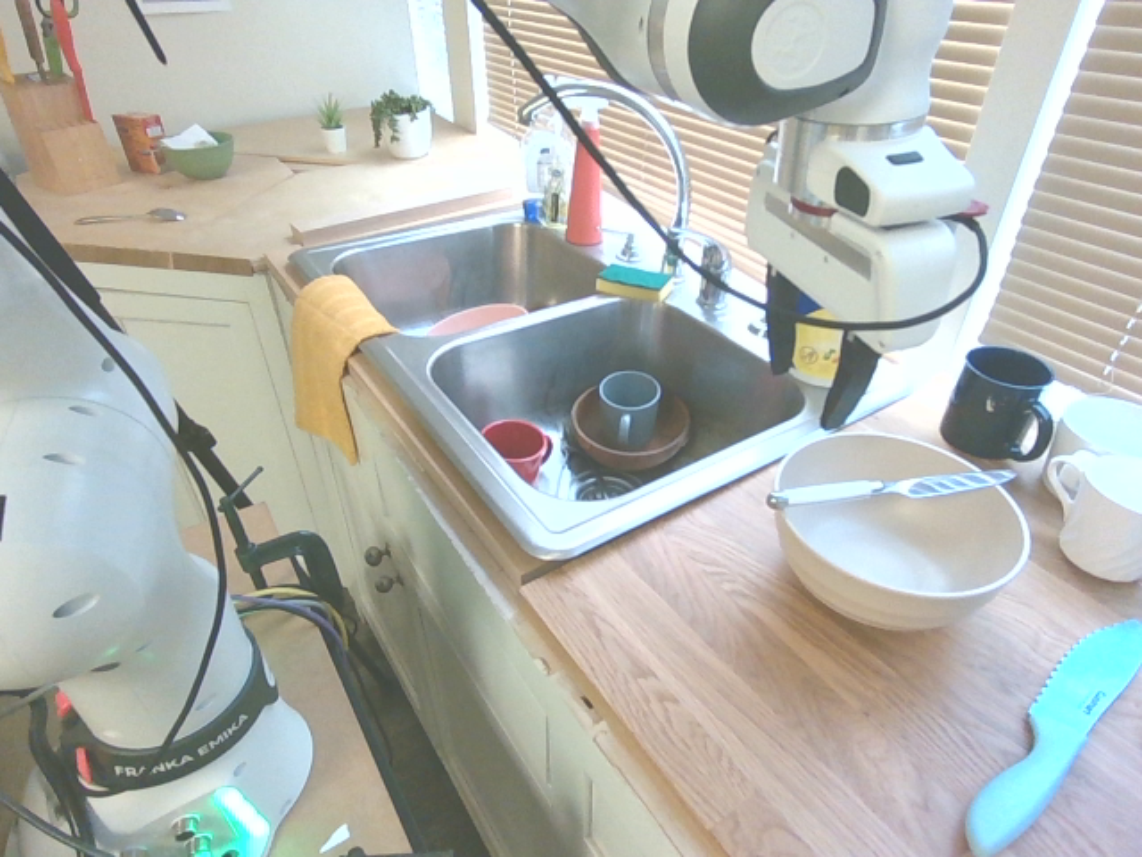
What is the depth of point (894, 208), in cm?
38.2
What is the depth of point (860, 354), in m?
0.469
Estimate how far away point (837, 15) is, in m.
0.339
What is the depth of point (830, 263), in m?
0.464
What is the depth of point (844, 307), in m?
0.458
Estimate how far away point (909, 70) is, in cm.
38.7
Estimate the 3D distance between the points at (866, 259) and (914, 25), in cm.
12.4
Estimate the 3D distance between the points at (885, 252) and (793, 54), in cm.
12.1
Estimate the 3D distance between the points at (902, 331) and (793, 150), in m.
0.130
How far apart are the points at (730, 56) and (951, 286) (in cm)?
18.5
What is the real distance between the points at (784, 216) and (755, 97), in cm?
17.0
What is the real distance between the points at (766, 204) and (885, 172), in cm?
14.7
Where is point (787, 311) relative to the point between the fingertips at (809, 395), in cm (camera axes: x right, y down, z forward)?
-1.8, -6.7, -0.3
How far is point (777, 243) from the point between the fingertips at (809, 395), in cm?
12.2
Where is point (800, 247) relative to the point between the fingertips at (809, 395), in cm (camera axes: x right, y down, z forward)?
-2.8, -10.2, -6.5
